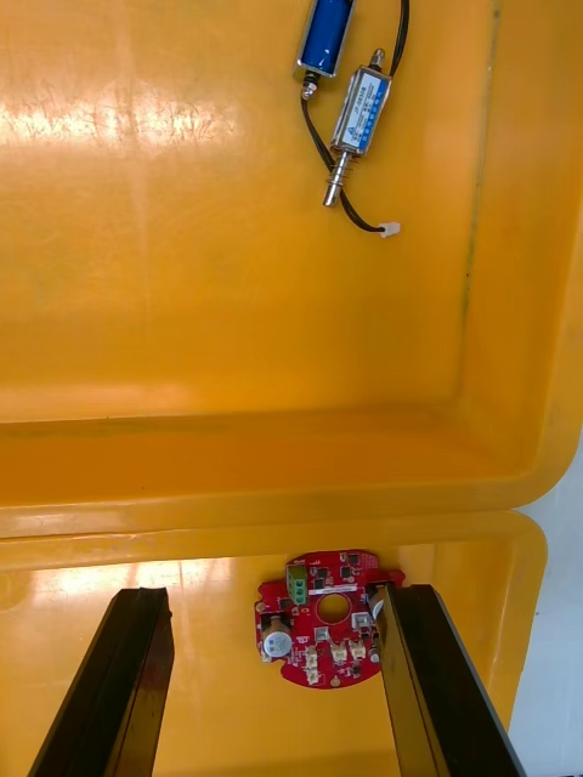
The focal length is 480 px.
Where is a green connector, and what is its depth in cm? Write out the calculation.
Position in the image: (296, 578)
Edge pixels: (296, 565), (296, 605)
Size in pixels = 605 - 565 = 40 px
Real size ~ 2.2 cm
Depth = focal length * real size / size in pixels = 480 * 2.2 / 40 = 26.4 cm
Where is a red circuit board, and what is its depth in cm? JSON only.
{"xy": [312, 640], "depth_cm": 27.8}
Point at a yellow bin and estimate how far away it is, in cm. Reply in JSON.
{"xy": [182, 349], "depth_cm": 22.9}
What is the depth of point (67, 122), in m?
0.19
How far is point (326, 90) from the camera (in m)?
0.20
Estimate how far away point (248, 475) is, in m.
0.19
